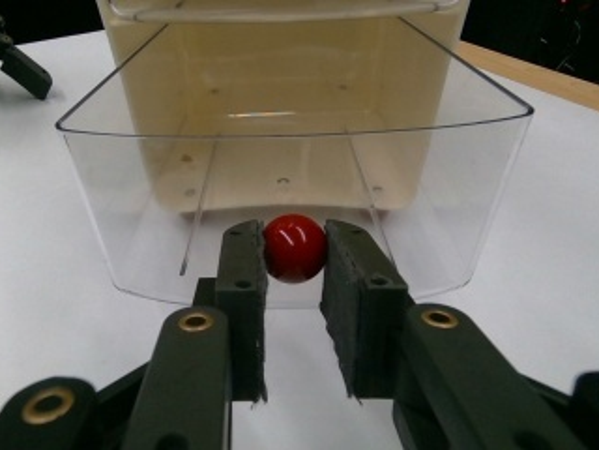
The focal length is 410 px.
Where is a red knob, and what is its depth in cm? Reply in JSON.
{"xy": [292, 250], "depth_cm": 9.8}
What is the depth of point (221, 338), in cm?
6.4
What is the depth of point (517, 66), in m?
0.403
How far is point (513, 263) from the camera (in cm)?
19.2
